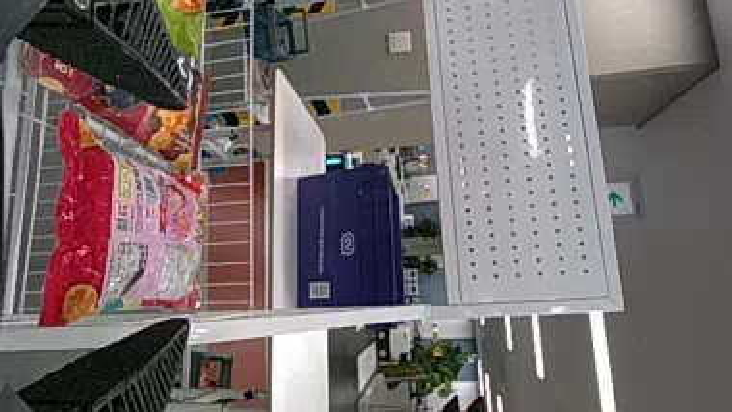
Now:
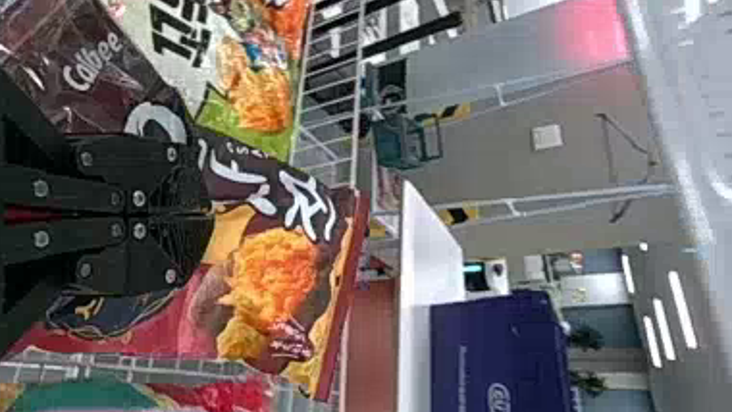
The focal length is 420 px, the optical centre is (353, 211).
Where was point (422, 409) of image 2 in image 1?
[291, 255]
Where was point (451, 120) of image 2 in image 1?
[318, 16]
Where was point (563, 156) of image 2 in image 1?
[412, 61]
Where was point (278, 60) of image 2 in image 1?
out of view
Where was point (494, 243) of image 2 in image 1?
[352, 136]
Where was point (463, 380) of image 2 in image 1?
[322, 232]
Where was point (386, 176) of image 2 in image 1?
[257, 68]
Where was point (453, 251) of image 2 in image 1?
[317, 137]
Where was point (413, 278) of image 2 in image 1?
[283, 154]
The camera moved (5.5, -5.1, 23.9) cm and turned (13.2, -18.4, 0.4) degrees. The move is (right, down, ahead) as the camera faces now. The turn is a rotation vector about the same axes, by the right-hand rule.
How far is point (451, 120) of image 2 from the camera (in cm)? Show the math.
In image 1: (318, 16)
Lens distortion: small
Corrected for the turn = (318, 16) rotated by (-13.2, 18.4, -0.4) degrees = (452, 121)
Parallax in x = 452 − 451 = 1 px, too small to triangulate
Depth ≈ 240.7 cm
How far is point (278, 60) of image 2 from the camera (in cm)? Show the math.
In image 1: out of view, so can't triangulate
Depth ≈ 41.4 cm
